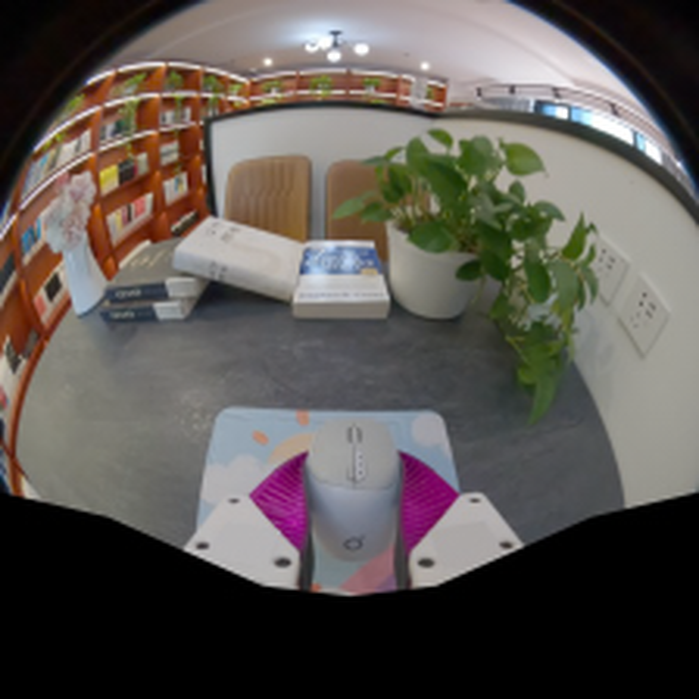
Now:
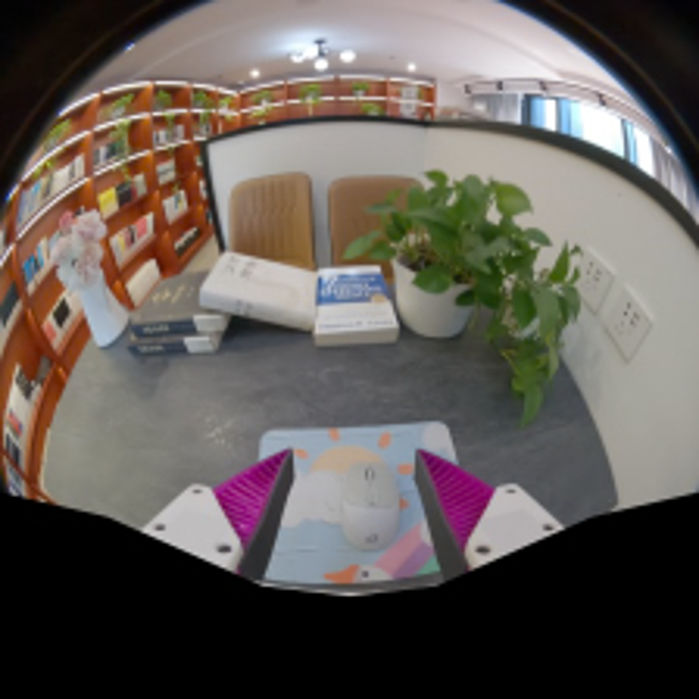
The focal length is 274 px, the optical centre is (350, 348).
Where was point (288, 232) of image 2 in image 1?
[284, 215]
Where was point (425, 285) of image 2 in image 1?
[423, 244]
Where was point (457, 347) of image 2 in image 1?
[455, 331]
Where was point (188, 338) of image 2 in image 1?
[159, 304]
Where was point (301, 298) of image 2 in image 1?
[283, 265]
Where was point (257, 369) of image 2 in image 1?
[225, 339]
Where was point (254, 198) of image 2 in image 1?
[251, 178]
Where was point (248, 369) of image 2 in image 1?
[215, 339]
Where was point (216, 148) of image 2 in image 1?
[219, 127]
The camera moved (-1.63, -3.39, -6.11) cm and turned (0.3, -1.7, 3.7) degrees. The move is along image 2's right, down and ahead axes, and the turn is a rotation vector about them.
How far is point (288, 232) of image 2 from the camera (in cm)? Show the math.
In image 1: (284, 215)
Lens distortion: too large to triangulate
Depth ≈ 120.2 cm
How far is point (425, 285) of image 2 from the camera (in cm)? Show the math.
In image 1: (423, 244)
Lens distortion: too large to triangulate
Depth ≈ 31.4 cm
